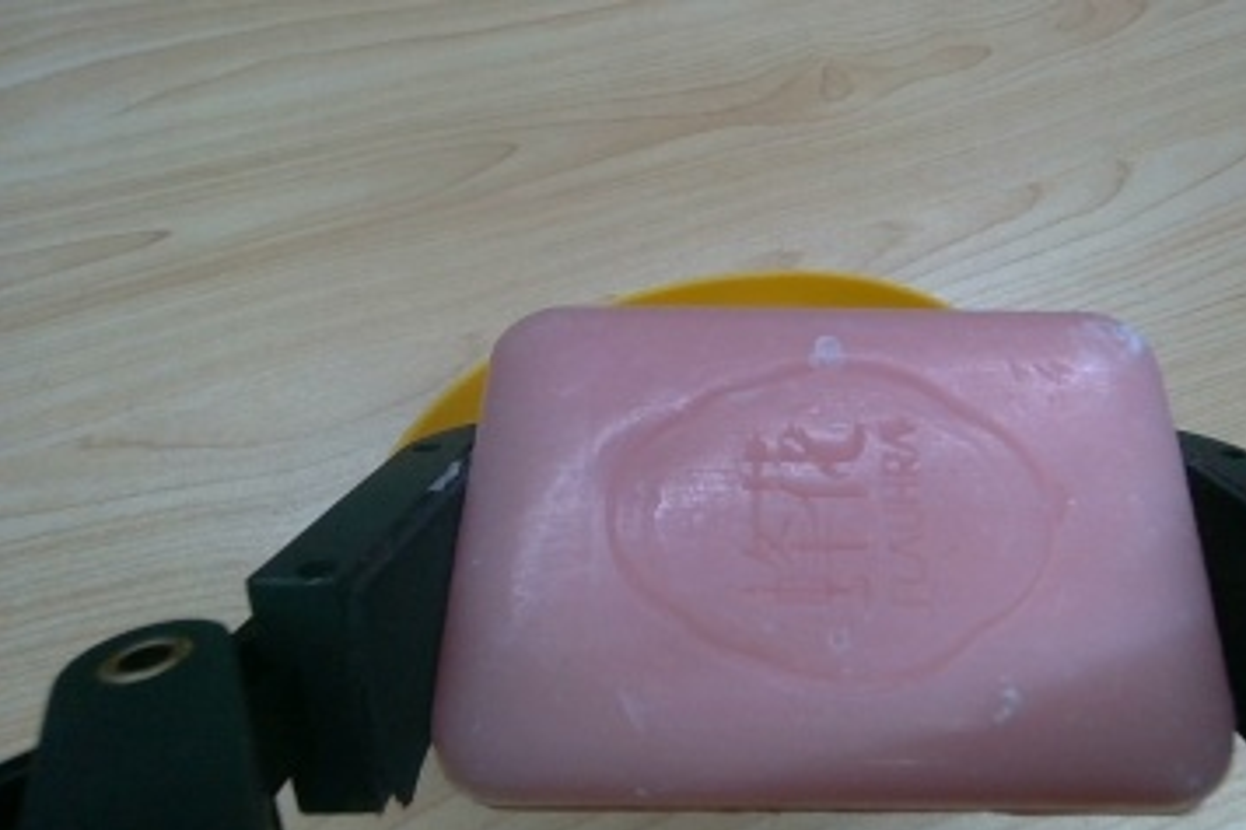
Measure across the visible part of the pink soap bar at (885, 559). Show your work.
True size ≈ 7.5 cm
Edge pixels: (461, 557), (1199, 562)
Size in the image = √((1199 − 461)² + (562 − 557)²) = 738 px
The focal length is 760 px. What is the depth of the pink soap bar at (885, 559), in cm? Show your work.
Depth = focal length × true size / size in the image = 760 × 7.5 / 738 = 7.7 cm
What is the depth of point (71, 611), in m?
0.173
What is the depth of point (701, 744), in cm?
6.8
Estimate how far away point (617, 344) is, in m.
0.083
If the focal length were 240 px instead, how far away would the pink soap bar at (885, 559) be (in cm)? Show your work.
Depth = focal length × true size / size in the image = 240 × 7.5 / 738 = 2.4 cm
